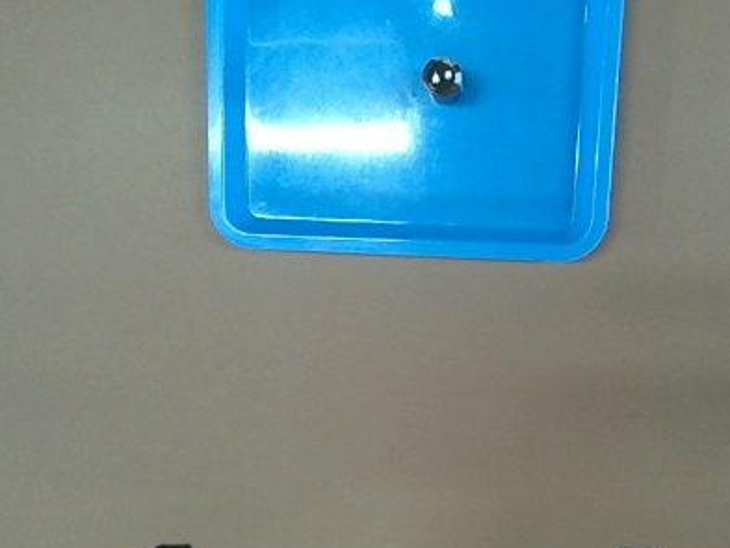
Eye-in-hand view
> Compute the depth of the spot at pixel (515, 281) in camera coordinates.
62.2 cm
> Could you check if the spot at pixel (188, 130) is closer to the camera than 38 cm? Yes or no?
no
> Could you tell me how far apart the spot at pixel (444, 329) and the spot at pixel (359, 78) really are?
22.7 cm
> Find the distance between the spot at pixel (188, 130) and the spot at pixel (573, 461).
45.0 cm
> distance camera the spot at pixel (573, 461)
63.2 cm
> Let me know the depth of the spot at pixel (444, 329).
63.7 cm
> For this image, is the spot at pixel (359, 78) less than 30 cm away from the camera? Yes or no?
no
